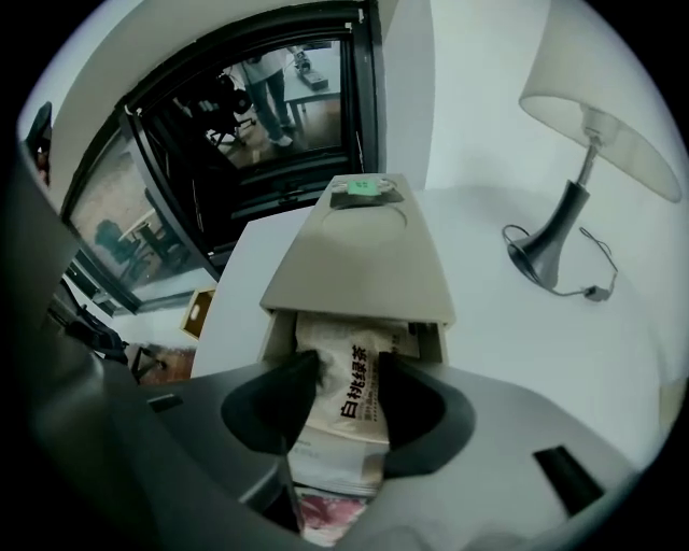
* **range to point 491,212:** 10.2 in
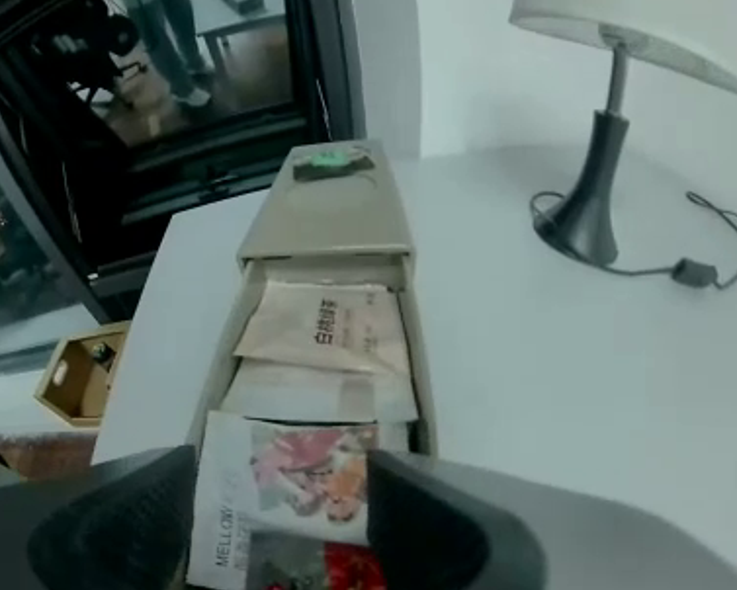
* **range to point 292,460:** 4.5 in
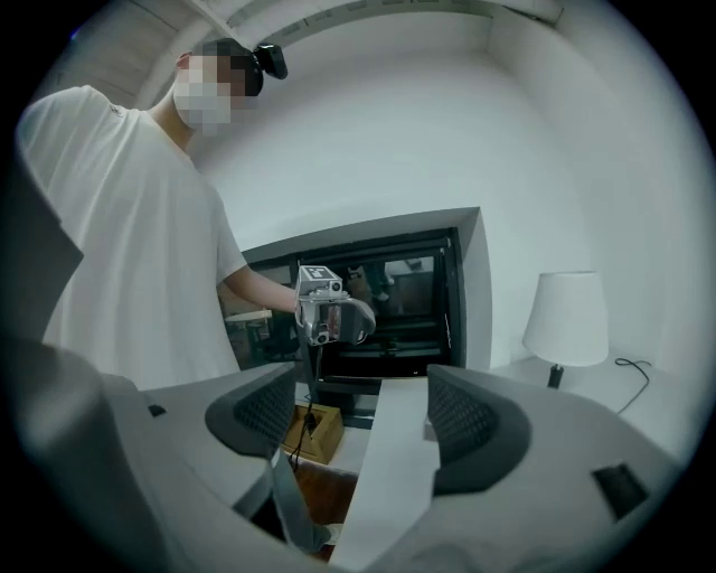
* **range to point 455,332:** 31.7 in
